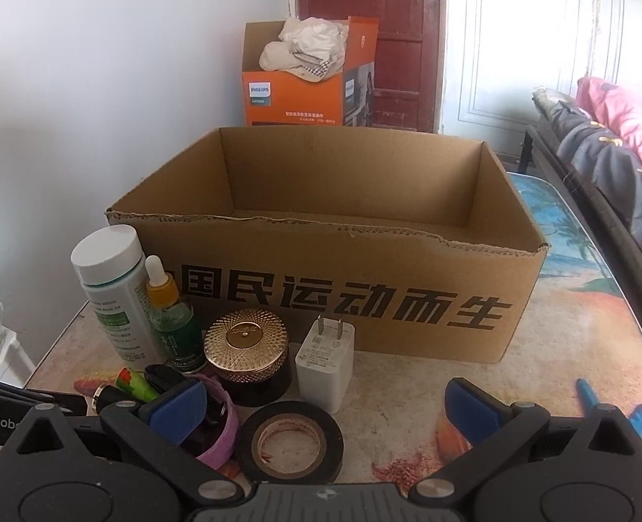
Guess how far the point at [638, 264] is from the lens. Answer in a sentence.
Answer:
The camera is separated from the point at [638, 264] by 0.379 metres.
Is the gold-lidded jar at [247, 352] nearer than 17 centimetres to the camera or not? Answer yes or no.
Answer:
No.
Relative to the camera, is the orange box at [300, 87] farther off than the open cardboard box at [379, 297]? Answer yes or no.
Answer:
Yes.
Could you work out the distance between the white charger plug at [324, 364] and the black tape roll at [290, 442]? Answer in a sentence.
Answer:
The 3D distance between the white charger plug at [324, 364] and the black tape roll at [290, 442] comes to 0.059 metres.
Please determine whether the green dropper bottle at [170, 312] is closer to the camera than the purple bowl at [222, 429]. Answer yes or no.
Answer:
No.
